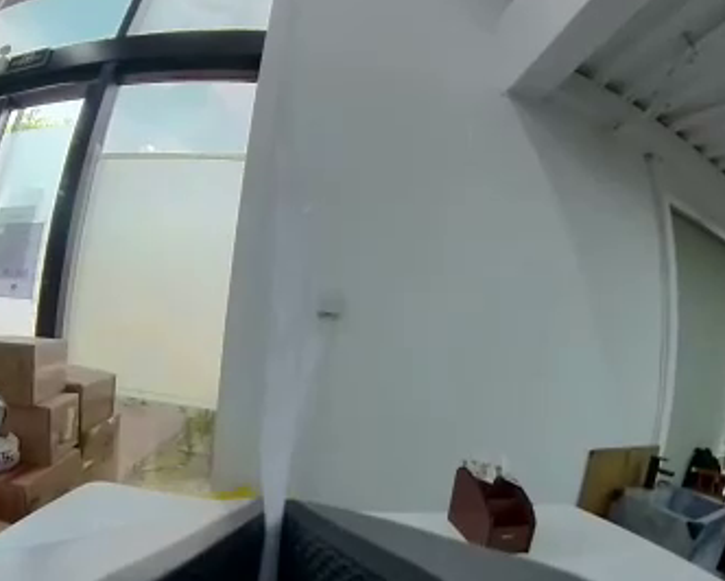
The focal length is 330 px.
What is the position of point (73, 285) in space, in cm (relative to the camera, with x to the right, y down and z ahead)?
(-143.0, -7.6, 125.9)

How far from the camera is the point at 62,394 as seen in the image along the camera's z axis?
2.357 ft

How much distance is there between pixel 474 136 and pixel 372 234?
700 millimetres

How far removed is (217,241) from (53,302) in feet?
2.95

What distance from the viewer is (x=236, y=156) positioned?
1560 millimetres

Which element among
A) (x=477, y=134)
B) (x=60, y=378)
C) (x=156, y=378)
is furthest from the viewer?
(x=477, y=134)

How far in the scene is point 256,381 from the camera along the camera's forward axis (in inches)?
42.59

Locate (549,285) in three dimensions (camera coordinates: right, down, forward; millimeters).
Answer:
(828, -39, 1444)

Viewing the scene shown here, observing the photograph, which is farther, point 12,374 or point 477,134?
point 477,134

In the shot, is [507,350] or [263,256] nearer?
[263,256]

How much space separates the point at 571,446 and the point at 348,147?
1627 millimetres

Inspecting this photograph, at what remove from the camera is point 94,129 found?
1359 millimetres

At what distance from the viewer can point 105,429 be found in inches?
36.45

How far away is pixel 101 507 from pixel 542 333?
161.2 centimetres

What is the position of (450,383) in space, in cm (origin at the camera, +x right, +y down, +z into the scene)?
(35.1, 35.0, 126.5)

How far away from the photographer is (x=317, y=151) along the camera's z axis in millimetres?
1278

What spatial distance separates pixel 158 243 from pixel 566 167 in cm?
203.9

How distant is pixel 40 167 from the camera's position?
1304 millimetres

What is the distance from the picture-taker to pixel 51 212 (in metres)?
1.27

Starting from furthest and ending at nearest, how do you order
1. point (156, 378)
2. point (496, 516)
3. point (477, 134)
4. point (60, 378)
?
point (477, 134), point (156, 378), point (60, 378), point (496, 516)

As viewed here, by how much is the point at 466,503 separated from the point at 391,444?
2.115 ft

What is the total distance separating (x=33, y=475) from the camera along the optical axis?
0.48 meters
